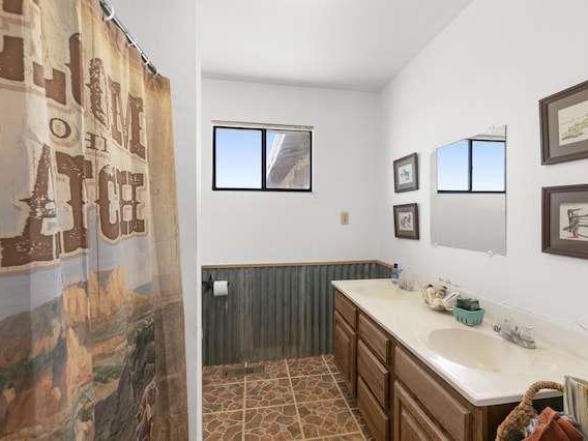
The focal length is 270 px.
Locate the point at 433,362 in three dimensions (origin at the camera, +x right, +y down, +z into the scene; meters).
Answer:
(0.55, 0.56, 1.05)

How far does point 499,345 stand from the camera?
1.23 metres

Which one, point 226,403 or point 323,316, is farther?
point 323,316

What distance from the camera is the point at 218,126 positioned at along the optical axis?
267cm

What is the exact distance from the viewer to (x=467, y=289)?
164 centimetres

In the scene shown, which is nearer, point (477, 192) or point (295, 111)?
point (477, 192)

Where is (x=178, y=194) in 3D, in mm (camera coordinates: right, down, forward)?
(-522, -120, 1263)

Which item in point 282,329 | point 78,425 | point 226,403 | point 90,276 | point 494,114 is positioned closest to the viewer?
point 78,425

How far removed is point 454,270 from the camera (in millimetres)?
1755

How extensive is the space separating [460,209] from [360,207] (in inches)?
45.5

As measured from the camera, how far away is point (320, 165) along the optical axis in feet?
9.06

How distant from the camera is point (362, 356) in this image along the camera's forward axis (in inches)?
70.3

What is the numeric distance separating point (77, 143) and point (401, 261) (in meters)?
2.34

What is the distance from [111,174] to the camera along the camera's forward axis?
0.79 meters

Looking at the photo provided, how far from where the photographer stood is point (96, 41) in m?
0.73

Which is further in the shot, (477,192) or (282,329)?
(282,329)

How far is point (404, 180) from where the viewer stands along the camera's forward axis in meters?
2.32

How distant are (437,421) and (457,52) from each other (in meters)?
2.05

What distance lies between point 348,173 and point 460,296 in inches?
62.0

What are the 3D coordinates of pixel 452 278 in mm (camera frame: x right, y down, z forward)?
(1048, 384, 1767)

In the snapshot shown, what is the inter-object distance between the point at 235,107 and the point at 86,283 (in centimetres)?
233

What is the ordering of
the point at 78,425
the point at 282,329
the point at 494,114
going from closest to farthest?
the point at 78,425 → the point at 494,114 → the point at 282,329

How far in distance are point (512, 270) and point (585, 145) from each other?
0.64 meters
